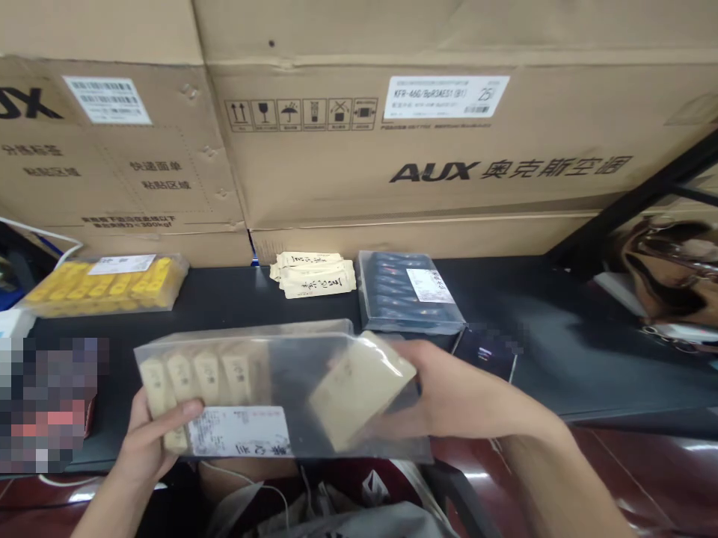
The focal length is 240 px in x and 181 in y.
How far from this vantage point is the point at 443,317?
40.1 cm

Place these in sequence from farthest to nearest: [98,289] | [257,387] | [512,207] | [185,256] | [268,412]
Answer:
1. [512,207]
2. [185,256]
3. [98,289]
4. [257,387]
5. [268,412]

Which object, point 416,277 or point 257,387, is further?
point 416,277

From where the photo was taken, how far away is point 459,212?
0.49 m

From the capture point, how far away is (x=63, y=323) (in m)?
0.32

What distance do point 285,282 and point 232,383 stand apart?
252 mm

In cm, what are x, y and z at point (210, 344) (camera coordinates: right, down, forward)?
(-14.1, 9.6, 20.1)

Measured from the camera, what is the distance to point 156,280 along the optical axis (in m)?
0.35

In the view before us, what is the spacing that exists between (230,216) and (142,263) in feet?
0.70

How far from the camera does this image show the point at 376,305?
39.2 centimetres

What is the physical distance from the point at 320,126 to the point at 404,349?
1.147 ft

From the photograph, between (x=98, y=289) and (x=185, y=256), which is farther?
(x=185, y=256)

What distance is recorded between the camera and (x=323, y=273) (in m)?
0.44

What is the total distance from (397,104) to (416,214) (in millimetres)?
220

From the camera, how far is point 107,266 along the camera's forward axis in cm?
35.5

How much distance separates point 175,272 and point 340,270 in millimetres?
318

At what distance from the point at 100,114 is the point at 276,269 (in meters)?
0.36

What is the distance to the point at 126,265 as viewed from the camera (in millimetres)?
364

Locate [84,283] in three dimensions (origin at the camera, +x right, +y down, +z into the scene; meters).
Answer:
(-0.474, 0.033, 0.321)

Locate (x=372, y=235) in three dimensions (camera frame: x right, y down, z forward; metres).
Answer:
(0.024, -0.090, 0.505)

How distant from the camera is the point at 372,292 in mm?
413

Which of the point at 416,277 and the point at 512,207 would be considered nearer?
the point at 416,277

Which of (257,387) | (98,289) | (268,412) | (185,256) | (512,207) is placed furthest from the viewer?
(512,207)
